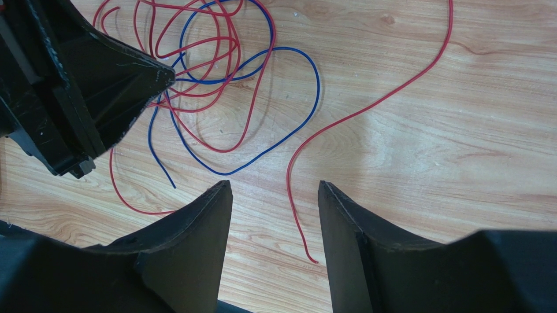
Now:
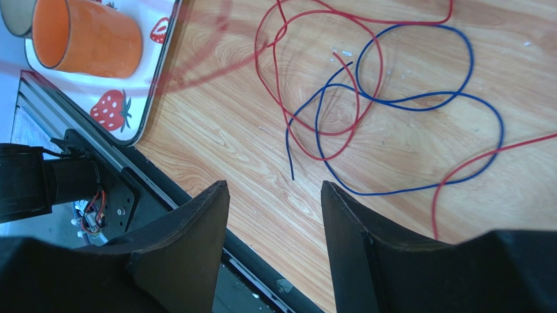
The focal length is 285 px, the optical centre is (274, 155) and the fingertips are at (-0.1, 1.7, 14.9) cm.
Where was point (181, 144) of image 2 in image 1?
[41, 195]
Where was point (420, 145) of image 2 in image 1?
[250, 124]
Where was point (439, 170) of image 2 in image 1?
[272, 140]
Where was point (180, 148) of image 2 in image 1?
[42, 199]
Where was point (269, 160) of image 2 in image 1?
[132, 181]
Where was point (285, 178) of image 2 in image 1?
[153, 193]
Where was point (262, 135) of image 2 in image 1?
[118, 159]
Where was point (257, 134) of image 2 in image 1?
[112, 159]
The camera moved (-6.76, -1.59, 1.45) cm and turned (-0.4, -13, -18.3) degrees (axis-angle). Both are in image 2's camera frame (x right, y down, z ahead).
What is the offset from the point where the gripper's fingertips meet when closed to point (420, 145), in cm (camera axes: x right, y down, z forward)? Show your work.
Same point in image 1: (250, 124)
Lens distortion: small
Without the rotation = (250, 124) rotated by (0.4, 13, 18.3) degrees = (325, 126)
Shift in x = 325 - 420 = -95 px
Pixels from centre = 325 - 274 = 51 px
Depth = (focal length * move right - pixels from centre * move ahead) / shift = (285 * (-6.76) - 51 * 1.45) / (-95) = (-1926.6 - 73.95) / (-95) = -2000.55 / (-95) = 21.1 cm
Right of the camera = (x - centre x) * depth / focal length = (420 - 274) * 21.1 / 285 = 10.8 cm
Down from the camera = (y - centre y) * depth / focal length = (145 - 155) * 21.1 / 285 = -0.7 cm
Offset = (right, down, depth) - fingertips = (10.8, -0.7, 21.1) - (-0.1, 1.7, 14.9) = (10.9, -2.4, 6.2) cm
Between the fingers? no
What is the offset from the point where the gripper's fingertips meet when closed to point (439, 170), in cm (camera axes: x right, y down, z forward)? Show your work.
Same point in image 1: (272, 140)
Lens distortion: small
Without the rotation = (272, 140) rotated by (0.4, 13, 18.3) degrees = (342, 148)
Shift in x = 342 - 439 = -97 px
Pixels from centre = 342 - 274 = 68 px
Depth = (focal length * move right - pixels from centre * move ahead) / shift = (285 * (-6.76) - 68 * 1.45) / (-97) = (-1926.6 - 98.6) / (-97) = -2025.2 / (-97) = 20.9 cm
Right of the camera = (x - centre x) * depth / focal length = (439 - 274) * 20.9 / 285 = 12.1 cm
Down from the camera = (y - centre y) * depth / focal length = (170 - 155) * 20.9 / 285 = 1.1 cm
Offset = (right, down, depth) - fingertips = (12.1, 1.1, 20.9) - (-0.1, 1.7, 14.9) = (12.2, -0.6, 6.0) cm
Between the fingers? no
